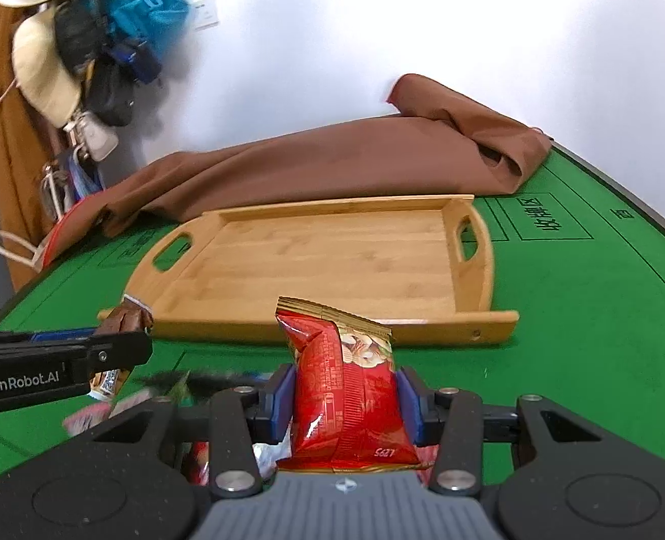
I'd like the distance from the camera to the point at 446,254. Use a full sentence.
The z-distance from the camera to the point at 446,254 is 36.5 cm.
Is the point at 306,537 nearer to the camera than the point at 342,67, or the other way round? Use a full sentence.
For the point at 342,67 versus the point at 306,537, closer to the camera is the point at 306,537.
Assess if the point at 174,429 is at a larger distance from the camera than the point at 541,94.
nope
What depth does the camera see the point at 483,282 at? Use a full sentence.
The camera is separated from the point at 483,282 by 27.3 cm.
